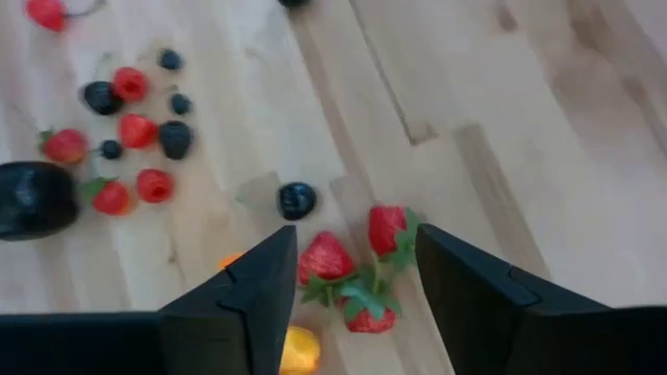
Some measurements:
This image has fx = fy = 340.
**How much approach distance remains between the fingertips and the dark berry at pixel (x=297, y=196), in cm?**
9.6

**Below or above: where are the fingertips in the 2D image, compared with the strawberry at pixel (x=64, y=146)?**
Below

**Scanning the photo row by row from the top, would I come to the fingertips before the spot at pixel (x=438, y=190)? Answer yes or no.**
No

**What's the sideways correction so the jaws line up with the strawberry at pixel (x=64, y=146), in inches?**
8.2 to the left

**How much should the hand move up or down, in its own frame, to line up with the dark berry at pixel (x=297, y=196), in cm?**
2.2 down

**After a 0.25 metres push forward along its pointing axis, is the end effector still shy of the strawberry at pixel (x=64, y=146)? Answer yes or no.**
No

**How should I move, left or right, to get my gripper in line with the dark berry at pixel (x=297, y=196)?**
left

